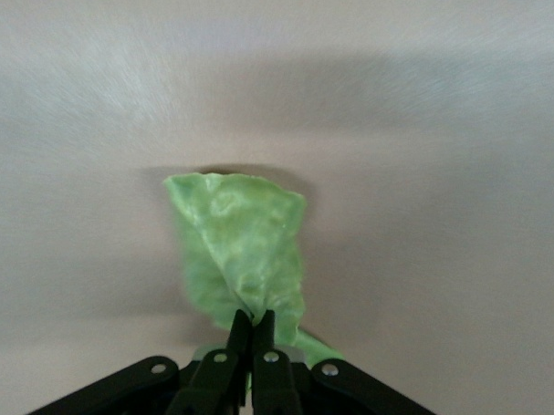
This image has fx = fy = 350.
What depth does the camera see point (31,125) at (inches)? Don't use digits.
Six inches.
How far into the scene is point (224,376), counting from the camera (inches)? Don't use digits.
Four inches.
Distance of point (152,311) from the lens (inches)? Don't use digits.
Seven inches.
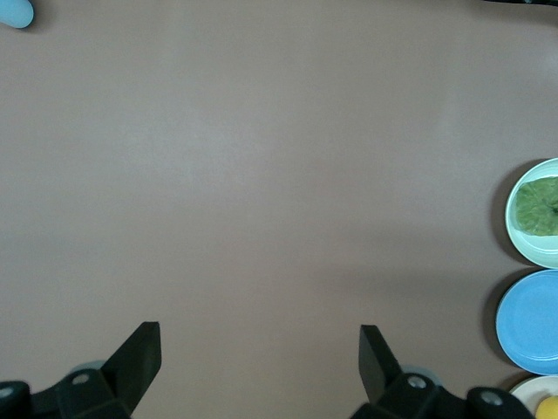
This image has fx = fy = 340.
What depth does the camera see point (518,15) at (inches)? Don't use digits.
Twenty-four inches.
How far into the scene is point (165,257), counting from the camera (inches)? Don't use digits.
Twenty-six inches.
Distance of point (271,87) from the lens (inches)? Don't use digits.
Twenty-five inches.
